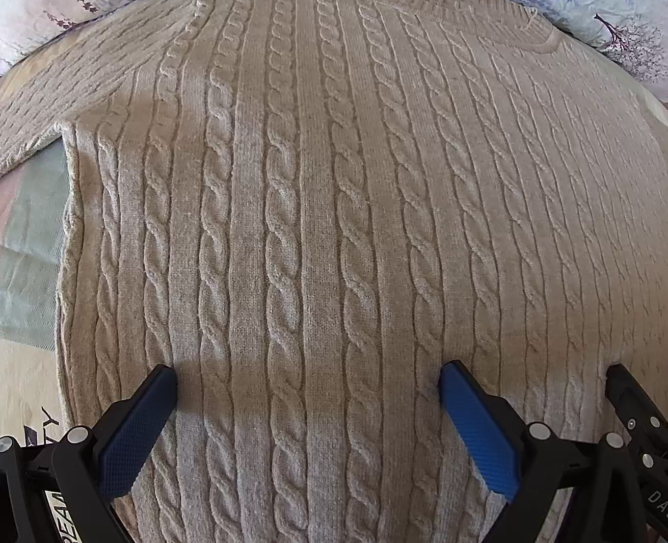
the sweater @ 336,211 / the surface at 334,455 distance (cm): 8.0
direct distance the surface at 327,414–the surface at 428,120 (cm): 12.2
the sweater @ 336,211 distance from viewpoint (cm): 12.8
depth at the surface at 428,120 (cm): 14.7
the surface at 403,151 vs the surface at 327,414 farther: surface at 403,151
